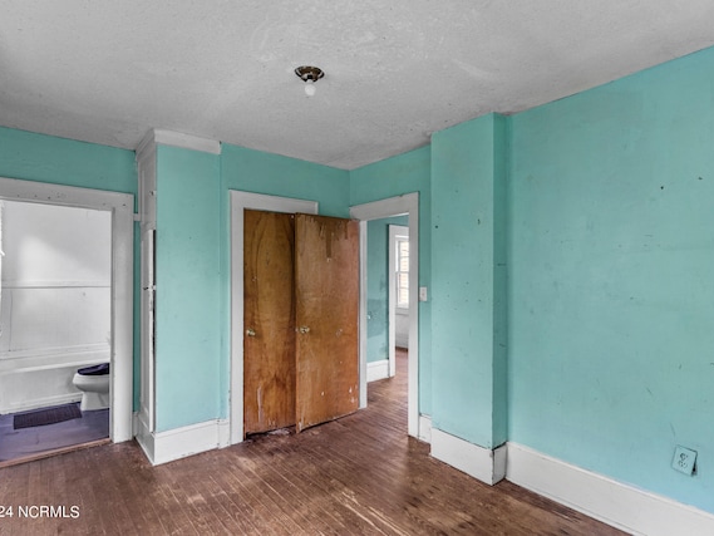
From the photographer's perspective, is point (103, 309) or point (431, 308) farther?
point (103, 309)

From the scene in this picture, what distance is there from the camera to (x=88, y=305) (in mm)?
4342

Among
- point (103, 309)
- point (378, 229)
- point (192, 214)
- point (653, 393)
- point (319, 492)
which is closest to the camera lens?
point (653, 393)

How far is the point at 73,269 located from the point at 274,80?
3.47 m

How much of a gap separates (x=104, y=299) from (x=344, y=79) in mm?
3778

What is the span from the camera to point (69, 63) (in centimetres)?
196

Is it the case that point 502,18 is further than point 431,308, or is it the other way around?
point 431,308

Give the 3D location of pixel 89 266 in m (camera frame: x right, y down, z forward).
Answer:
(-2.86, -0.01, 4.36)

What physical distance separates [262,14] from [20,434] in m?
3.76

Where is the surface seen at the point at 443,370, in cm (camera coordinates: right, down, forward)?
(62, 74, 282)

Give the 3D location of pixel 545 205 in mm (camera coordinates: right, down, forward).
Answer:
(1157, -384, 2401)

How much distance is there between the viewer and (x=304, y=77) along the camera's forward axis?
80.9 inches

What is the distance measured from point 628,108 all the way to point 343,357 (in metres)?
2.81

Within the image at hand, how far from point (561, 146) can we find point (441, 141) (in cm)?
83

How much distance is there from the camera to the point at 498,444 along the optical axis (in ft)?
8.23

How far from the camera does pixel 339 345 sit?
366 centimetres

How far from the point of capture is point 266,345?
3.37 metres

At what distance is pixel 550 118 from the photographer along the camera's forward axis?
238cm

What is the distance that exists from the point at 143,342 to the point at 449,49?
2.92m

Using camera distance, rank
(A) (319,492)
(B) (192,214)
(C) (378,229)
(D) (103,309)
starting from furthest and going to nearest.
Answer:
(C) (378,229)
(D) (103,309)
(B) (192,214)
(A) (319,492)

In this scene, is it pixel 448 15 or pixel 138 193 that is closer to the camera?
pixel 448 15

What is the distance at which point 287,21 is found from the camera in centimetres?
162

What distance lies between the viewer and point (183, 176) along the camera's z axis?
9.73ft
